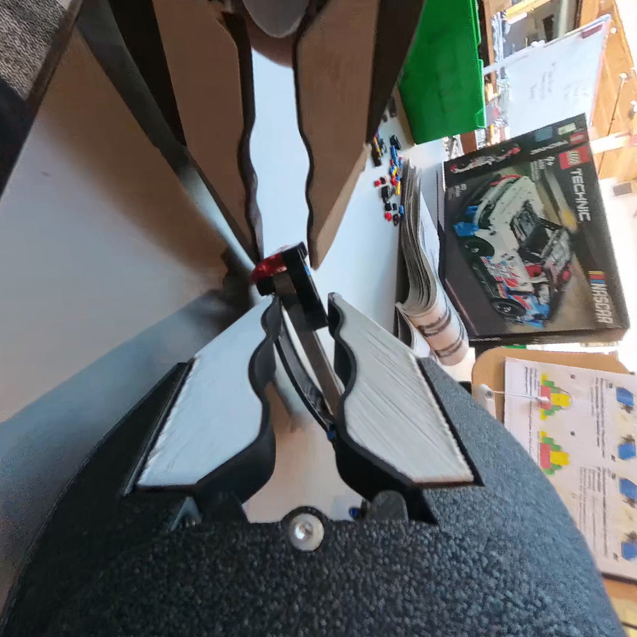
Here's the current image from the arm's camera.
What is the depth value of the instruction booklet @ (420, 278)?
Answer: 381 millimeters or so.
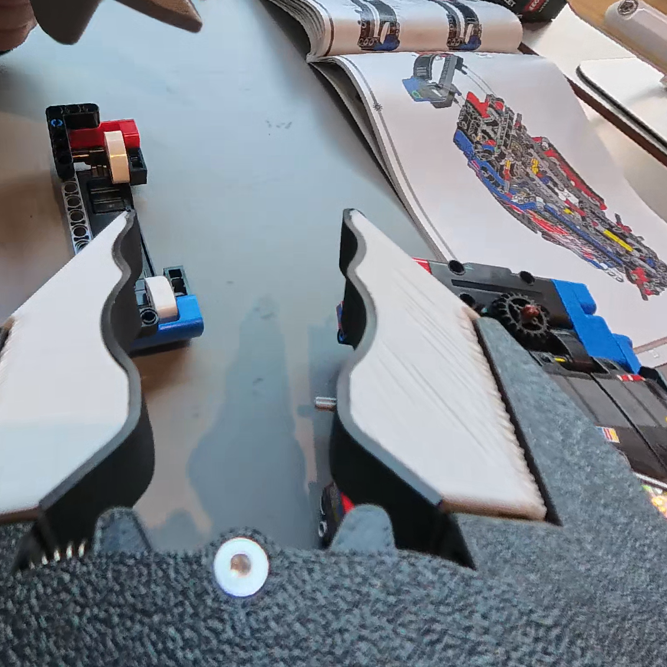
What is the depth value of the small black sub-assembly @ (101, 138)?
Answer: 199 millimeters or so.
